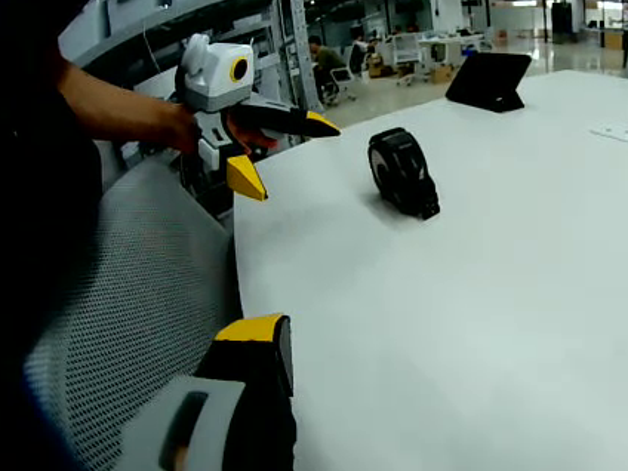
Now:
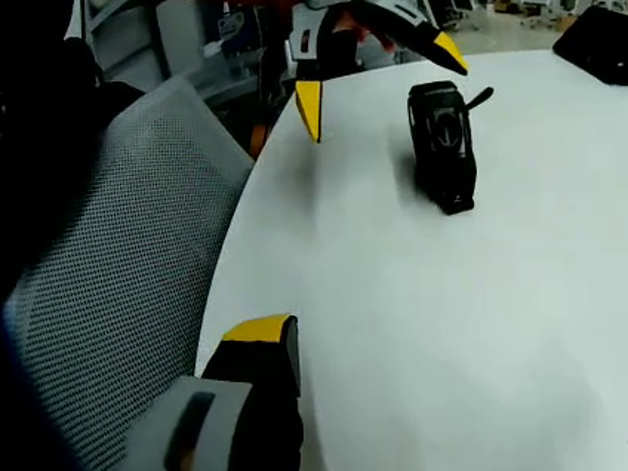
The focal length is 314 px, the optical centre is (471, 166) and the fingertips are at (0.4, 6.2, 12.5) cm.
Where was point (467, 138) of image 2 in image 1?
[423, 164]
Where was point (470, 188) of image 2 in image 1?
[435, 197]
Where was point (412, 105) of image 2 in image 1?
[376, 149]
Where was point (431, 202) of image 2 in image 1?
[406, 215]
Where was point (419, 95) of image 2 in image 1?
[379, 141]
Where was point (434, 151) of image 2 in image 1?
[405, 177]
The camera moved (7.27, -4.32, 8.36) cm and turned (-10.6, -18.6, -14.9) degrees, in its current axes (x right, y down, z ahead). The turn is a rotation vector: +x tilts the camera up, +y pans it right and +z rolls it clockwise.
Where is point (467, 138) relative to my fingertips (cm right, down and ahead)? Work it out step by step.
Match in image 1: (423, 164)
Lens distortion: small
Without the rotation = (423, 164) rotated by (10.6, 18.6, 14.9) degrees = (535, 106)
Disparity in x = 535 - 467 = 68 px
Pixels from centre = 535 - 471 = 64 px
Depth = (focal length · move right - pixels from centre · move ahead) / disparity = (314 · 7.27 - 64 · 8.36) / 68 = (2282.78 - 535.04) / 68 = 1747.74 / 68 = 25.7 cm
Right of the camera = (x - centre x) · depth / focal length = (467 - 471) · 25.7 / 314 = -0.3 cm
Down from the camera = (y - centre y) · depth / focal length = (138 - 166) · 25.7 / 314 = -2.3 cm
From the fingertips = (right, down, depth) - fingertips = (-0.3, -2.3, 25.7) - (0.4, 6.2, 12.5) = (-0.7, -8.5, 13.2) cm
Between the fingers? no
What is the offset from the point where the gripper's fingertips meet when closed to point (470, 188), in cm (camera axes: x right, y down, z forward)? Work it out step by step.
Match in image 1: (435, 197)
Lens distortion: small
Without the rotation = (435, 197) rotated by (10.6, 18.6, 14.9) degrees = (538, 142)
Disparity in x = 538 - 470 = 68 px
Pixels from centre = 538 - 471 = 67 px
Depth = (focal length · move right - pixels from centre · move ahead) / disparity = (314 · 7.27 - 67 · 8.36) / 68 = (2282.78 - 560.12) / 68 = 1722.66 / 68 = 25.3 cm
Right of the camera = (x - centre x) · depth / focal length = (470 - 471) · 25.3 / 314 = -0.1 cm
Down from the camera = (y - centre y) · depth / focal length = (188 - 166) · 25.3 / 314 = 1.8 cm
From the fingertips = (right, down, depth) - fingertips = (-0.1, 1.8, 25.3) - (0.4, 6.2, 12.5) = (-0.5, -4.4, 12.8) cm
Between the fingers? no
